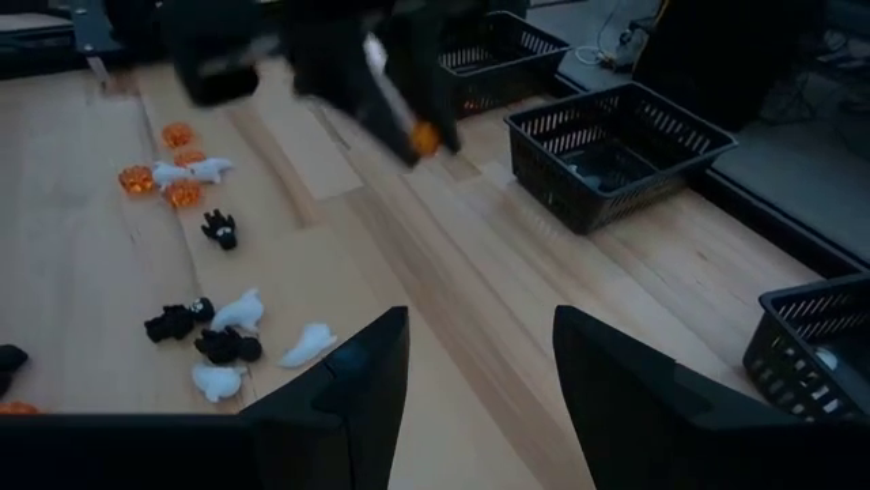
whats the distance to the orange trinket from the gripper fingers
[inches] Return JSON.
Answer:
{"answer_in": 6.2}
